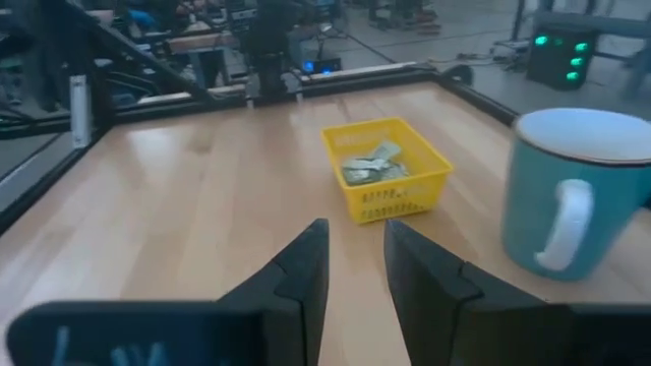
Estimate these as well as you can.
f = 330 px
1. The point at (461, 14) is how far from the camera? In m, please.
About 4.06 m.
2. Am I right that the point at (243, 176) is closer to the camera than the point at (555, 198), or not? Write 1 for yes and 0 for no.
0
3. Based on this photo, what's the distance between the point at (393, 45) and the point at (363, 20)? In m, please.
About 0.72 m.
